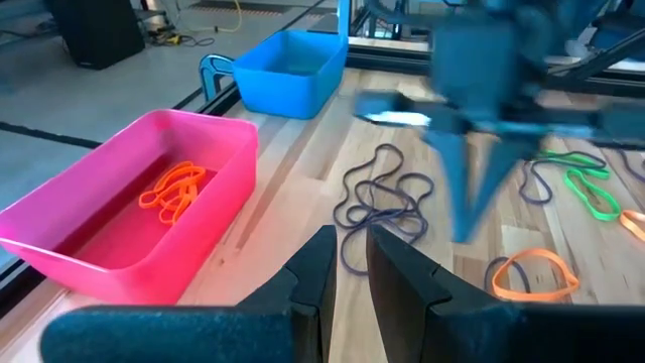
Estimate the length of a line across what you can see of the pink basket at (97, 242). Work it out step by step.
Actual size ≈ 13.7 cm
Opposite edges: (86, 156), (213, 245)
Apparent size = √((213 - 86)² + (245 - 156)²) = 155 px
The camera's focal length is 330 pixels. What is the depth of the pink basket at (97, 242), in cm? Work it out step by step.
Depth = focal length × actual size / apparent size = 330 × 13.7 / 155 = 29.2 cm
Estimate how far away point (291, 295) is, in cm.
6.0
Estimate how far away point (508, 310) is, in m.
0.038
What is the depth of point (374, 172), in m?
0.368
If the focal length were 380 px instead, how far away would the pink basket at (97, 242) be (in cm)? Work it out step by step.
Depth = focal length × actual size / apparent size = 380 × 13.7 / 155 = 33.6 cm
